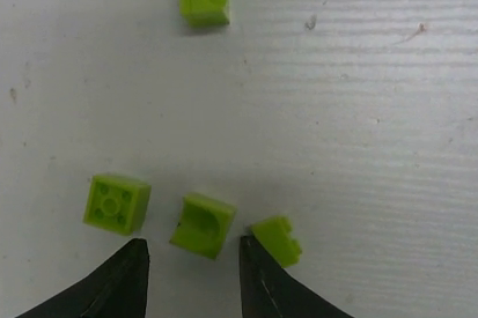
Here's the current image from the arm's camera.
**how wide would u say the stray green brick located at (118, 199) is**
Approx. 2.0 centimeters.

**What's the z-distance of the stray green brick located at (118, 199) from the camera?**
Approx. 14.7 centimeters.

